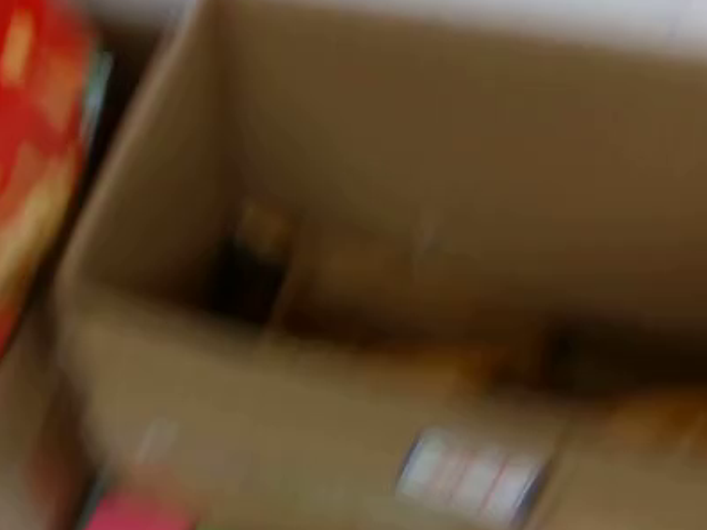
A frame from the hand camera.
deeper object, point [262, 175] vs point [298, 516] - Point [262, 175].
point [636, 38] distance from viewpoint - 41.2 centimetres.
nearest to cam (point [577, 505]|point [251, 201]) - Point [577, 505].
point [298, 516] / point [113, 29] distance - 23.3 centimetres.
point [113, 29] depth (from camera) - 48.1 centimetres.
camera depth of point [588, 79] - 41.5 centimetres.
